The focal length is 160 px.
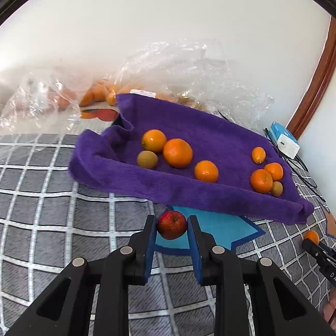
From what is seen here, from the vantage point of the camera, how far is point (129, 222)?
0.477 ft

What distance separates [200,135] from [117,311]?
0.302 metres

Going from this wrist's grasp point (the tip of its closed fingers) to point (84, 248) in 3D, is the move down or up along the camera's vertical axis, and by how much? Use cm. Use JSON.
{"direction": "down", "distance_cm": 2.5}

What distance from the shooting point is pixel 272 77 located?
0.394 m

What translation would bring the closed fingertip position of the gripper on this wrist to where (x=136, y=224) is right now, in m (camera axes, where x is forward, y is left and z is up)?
(0.018, 0.034, -0.011)

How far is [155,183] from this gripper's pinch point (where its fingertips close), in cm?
4.3

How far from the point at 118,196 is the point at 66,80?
0.255m

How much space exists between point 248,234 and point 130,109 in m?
0.257

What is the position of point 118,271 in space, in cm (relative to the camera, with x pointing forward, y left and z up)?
(5.8, 2.3, -4.6)

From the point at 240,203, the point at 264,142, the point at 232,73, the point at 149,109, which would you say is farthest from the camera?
the point at 232,73

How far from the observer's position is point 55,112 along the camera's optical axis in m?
0.198

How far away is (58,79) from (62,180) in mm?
213

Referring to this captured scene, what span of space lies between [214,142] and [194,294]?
0.857ft

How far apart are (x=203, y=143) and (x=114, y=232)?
0.215 meters

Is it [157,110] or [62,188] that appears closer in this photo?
[62,188]

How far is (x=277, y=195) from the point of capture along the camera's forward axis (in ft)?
0.748

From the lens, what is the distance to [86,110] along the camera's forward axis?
27.3 cm

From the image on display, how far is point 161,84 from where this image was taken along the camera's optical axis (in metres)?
0.336

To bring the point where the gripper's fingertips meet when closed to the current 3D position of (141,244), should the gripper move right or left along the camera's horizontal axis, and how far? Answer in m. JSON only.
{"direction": "left", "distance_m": 0.018}

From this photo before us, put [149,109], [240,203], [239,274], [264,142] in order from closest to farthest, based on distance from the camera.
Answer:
[239,274] < [240,203] < [149,109] < [264,142]

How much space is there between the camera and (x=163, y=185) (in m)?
0.157

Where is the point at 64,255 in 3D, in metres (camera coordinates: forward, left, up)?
(0.099, 0.090, -0.073)

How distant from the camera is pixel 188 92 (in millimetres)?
361

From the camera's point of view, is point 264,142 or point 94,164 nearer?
point 94,164

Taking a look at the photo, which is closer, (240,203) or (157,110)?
(240,203)

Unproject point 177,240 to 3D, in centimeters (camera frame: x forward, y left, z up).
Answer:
(14.7, -0.9, -7.2)

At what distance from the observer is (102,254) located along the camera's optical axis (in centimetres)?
11.5
